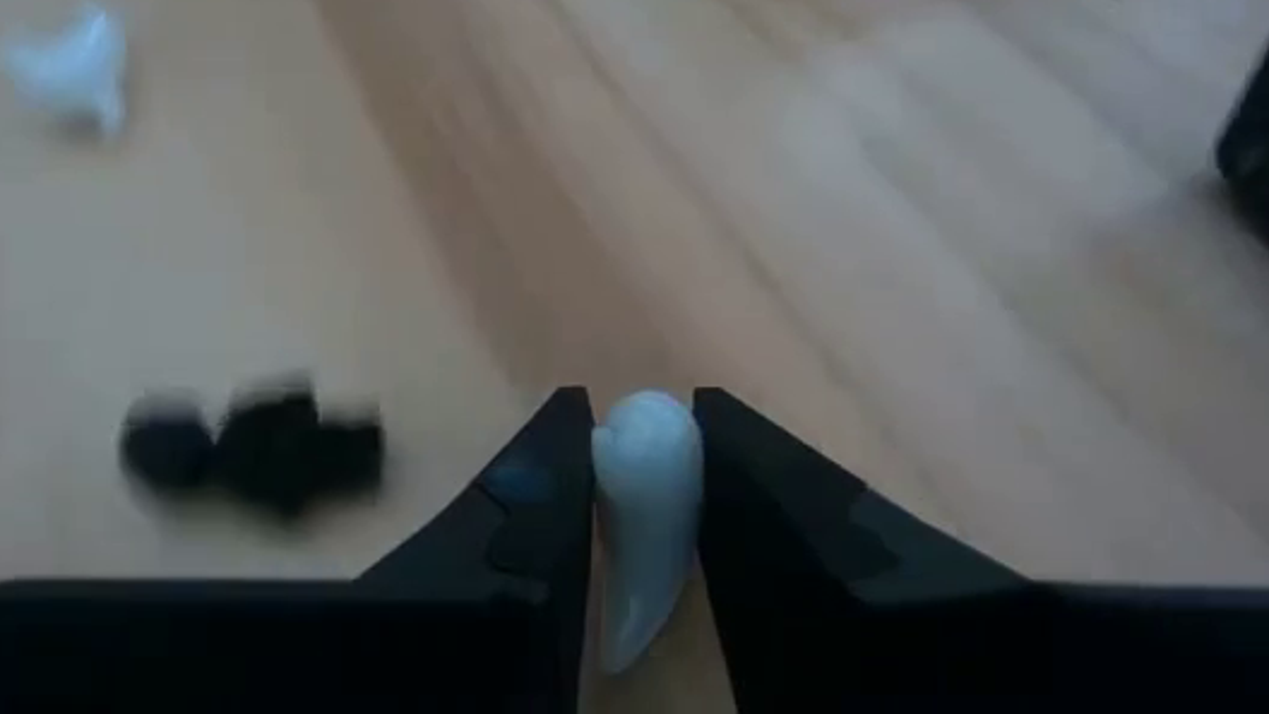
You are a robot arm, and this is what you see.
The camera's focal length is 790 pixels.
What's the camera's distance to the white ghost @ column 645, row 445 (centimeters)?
9.3 centimeters

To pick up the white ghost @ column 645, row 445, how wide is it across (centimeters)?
1.1 centimeters

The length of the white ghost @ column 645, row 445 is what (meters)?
0.031 meters

